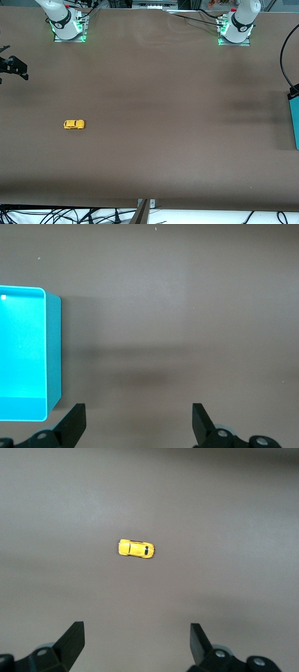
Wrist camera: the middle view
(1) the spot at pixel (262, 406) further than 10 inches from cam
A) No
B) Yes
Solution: B
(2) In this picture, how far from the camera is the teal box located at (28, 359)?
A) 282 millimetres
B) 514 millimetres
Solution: B
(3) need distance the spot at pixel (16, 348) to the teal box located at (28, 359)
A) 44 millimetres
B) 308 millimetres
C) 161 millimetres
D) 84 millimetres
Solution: A
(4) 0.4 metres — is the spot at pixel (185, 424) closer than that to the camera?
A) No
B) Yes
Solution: A
